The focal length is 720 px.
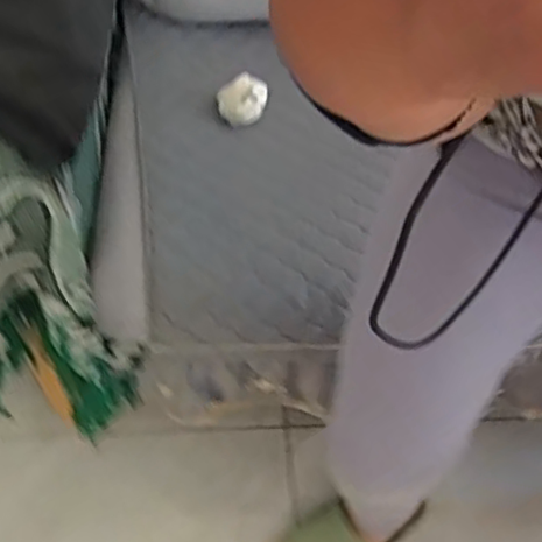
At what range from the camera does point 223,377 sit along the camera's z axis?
967 mm

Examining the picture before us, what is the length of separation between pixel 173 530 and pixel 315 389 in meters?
0.341

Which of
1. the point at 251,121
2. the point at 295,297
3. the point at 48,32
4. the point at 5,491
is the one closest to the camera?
the point at 48,32

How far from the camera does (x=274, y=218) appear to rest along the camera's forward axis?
0.879 meters

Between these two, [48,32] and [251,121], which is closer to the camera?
[48,32]

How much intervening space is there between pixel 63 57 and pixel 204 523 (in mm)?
724

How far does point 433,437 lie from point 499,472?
64.2 centimetres

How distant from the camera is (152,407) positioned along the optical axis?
1172 mm

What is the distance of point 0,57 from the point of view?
0.654 meters

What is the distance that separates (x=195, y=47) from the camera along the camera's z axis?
108.0 cm

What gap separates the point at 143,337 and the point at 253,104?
0.337 meters

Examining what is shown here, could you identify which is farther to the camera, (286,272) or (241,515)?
(241,515)

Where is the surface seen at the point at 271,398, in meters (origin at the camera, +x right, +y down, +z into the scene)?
(-0.001, 0.186, 1.054)

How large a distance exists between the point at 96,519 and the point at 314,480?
339 mm

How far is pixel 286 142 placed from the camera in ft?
3.177

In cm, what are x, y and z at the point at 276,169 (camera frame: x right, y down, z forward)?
(0.7, -13.2, 93.3)

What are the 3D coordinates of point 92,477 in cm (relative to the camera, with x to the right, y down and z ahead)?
(-28.1, 32.4, 111.5)

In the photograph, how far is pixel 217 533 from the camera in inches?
42.75

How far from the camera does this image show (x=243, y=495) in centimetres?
112.1

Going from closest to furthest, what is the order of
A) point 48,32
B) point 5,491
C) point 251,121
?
point 48,32 → point 251,121 → point 5,491

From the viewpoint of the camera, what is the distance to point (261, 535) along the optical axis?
3.553 ft

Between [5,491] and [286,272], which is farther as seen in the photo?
[5,491]

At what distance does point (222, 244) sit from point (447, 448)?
350 millimetres
